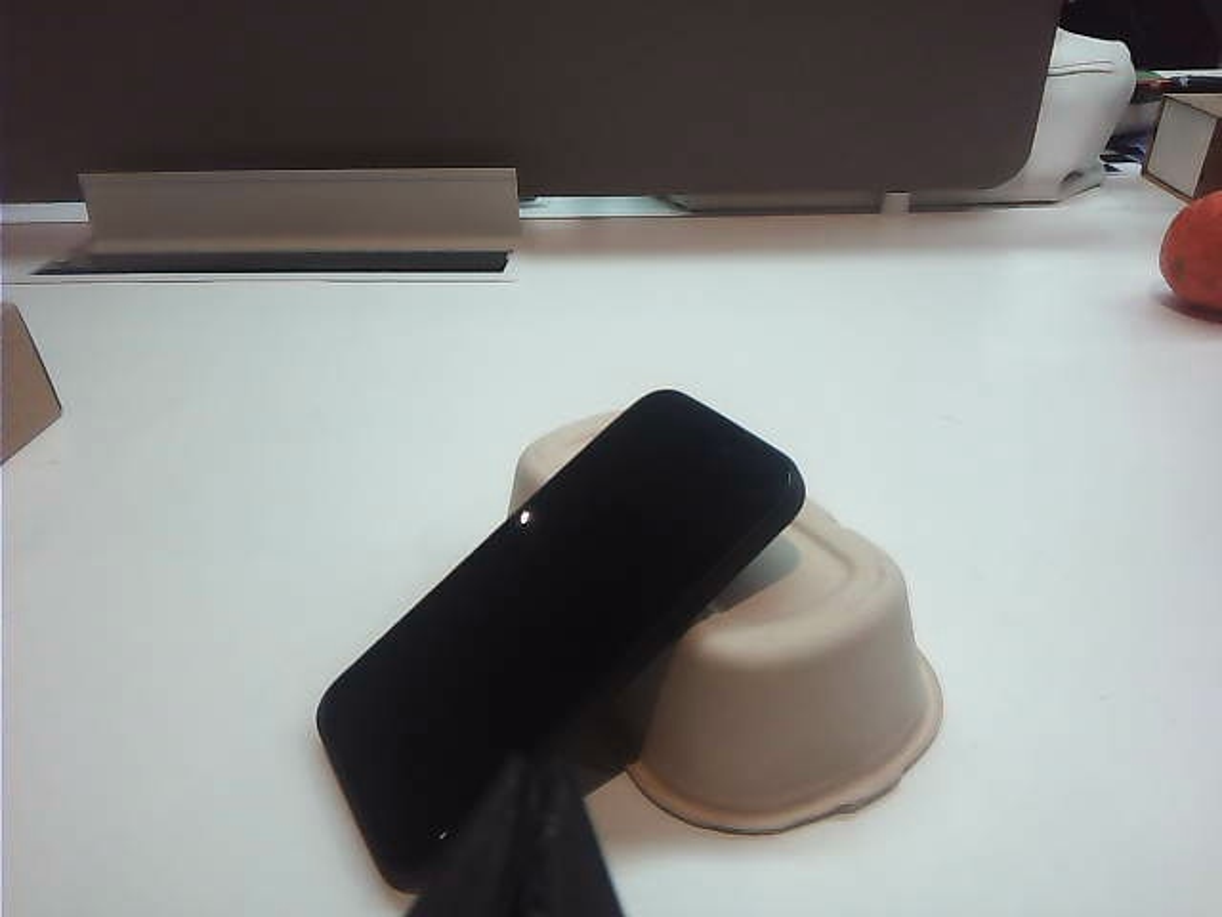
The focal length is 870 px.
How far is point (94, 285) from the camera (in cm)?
66.4
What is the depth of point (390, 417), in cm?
47.6
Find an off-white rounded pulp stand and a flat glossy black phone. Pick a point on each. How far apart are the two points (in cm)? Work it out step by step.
Off-white rounded pulp stand: at (802, 688), depth ≈ 24.7 cm
Flat glossy black phone: at (564, 629), depth ≈ 25.2 cm
Difference across the image ≈ 7.0 cm
Depth difference = 25.2 - 24.7 = 0.5 cm
Total distance = sqrt(difference across the image^2 + depth difference^2) = sqrt(7.0^2 + 0.5^2) = 7.0 cm
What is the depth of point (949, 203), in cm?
78.3
